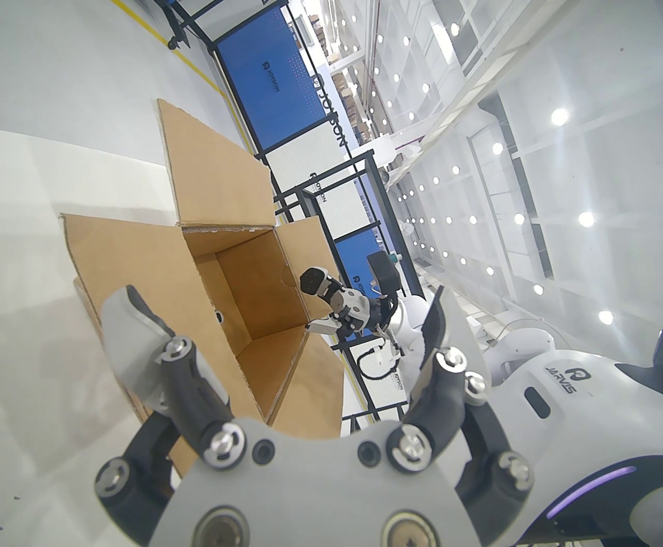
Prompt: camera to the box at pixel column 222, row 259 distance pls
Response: I'd say 56 cm.

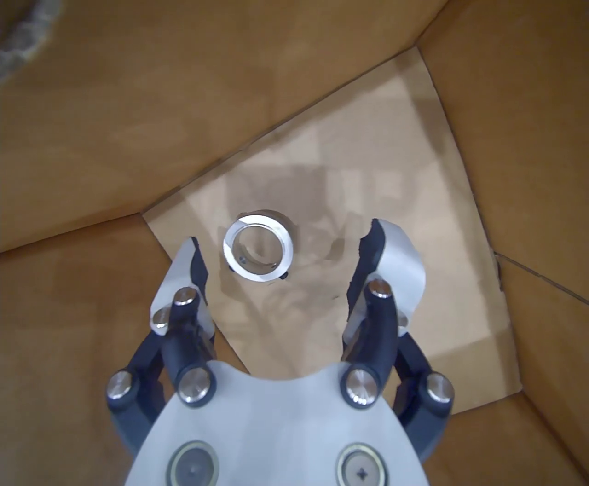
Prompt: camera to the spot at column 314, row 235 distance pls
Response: I'd say 15 cm.

